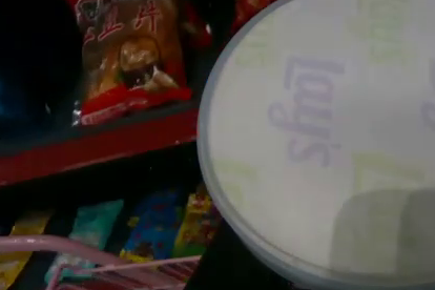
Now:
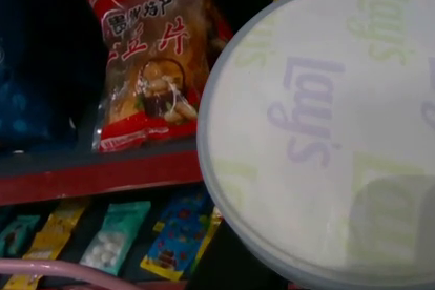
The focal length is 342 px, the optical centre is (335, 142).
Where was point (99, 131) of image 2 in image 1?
[78, 108]
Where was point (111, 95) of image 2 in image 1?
[89, 73]
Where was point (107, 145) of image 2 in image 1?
[87, 120]
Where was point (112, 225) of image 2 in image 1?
[84, 225]
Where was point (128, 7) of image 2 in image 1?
out of view
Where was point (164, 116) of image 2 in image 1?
[143, 86]
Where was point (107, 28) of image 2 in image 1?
[81, 14]
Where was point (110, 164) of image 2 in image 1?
[93, 136]
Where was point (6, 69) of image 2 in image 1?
out of view
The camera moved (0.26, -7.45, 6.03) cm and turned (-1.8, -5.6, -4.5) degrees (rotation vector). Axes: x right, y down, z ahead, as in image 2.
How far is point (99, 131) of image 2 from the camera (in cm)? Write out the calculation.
In image 1: (78, 108)
Lens distortion: small
Without the rotation = (78, 108) rotated by (1.8, 5.6, 4.5) degrees = (129, 82)
Parallax in y = 82 - 131 = -49 px
Pixels from centre = 82 - 142 = -60 px
Depth = (focal length * move down - pixels from centre * move ahead) / parallax = (342 * (-7.45) - (-60) * 6.03) / (-49) = (-2547.9 - (-361.8)) / (-49) = -2186.1 / (-49) = 44.6 cm
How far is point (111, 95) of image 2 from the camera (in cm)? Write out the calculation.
In image 1: (89, 73)
Lens distortion: too large to triangulate
Depth: about 43.2 cm
